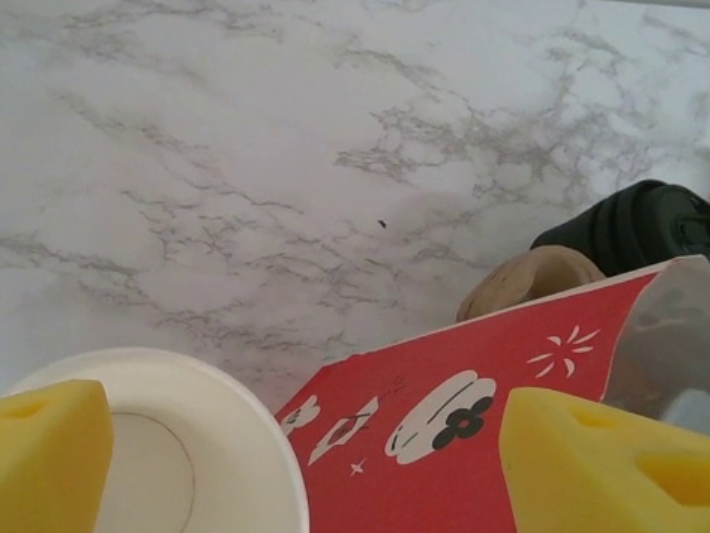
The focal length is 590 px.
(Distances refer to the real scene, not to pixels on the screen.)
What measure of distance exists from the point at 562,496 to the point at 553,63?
1.779 ft

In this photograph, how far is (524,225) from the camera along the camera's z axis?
0.486 meters

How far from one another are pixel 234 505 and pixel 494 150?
1.241 ft

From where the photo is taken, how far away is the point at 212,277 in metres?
0.375

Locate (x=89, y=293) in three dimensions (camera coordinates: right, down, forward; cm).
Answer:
(-16.0, 1.6, 34.3)

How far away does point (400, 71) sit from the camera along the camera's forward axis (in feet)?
1.570

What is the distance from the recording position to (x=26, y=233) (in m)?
0.336

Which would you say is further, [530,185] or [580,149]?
[580,149]

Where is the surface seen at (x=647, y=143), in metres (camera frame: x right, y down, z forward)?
(0.275, -0.117, 0.571)

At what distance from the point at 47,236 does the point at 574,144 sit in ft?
1.430

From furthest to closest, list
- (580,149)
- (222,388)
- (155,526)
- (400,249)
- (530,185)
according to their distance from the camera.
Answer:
(580,149) → (530,185) → (400,249) → (155,526) → (222,388)

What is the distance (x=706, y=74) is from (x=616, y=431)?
0.688 m

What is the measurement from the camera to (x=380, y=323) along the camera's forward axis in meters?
0.414

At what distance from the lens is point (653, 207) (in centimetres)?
38.9

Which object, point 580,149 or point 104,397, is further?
point 580,149

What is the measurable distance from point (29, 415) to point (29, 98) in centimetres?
34.9

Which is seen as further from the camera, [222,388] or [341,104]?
[341,104]

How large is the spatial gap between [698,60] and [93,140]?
2.016 feet

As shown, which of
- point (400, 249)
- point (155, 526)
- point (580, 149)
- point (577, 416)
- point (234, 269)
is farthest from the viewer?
point (580, 149)

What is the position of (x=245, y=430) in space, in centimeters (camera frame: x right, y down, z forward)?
(-3.2, 4.7, 16.9)

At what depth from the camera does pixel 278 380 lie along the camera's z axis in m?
0.376

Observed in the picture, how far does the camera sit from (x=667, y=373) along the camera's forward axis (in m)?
0.206

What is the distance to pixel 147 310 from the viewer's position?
354mm
